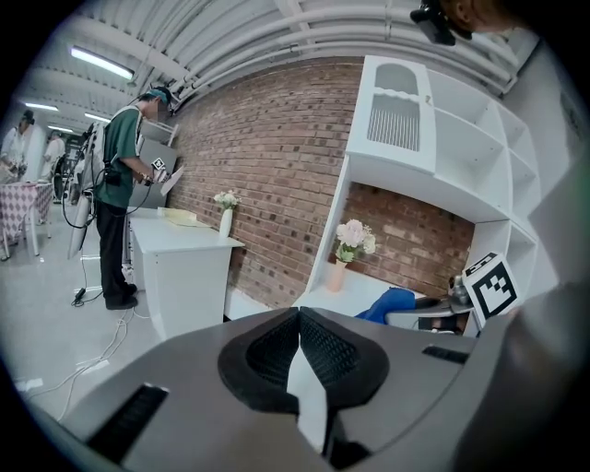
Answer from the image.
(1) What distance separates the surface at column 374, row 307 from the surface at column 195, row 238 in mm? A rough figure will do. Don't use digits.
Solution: nine hundred eighteen millimetres
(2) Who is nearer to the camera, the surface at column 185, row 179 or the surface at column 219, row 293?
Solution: the surface at column 219, row 293
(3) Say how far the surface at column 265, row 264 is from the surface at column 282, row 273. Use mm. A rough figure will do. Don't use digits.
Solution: one hundred thirty millimetres
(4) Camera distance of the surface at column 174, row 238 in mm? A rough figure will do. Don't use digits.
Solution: six hundred eighteen millimetres
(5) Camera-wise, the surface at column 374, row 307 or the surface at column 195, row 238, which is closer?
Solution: the surface at column 374, row 307
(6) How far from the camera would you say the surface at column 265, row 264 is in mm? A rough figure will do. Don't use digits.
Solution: eight hundred ninety-six millimetres
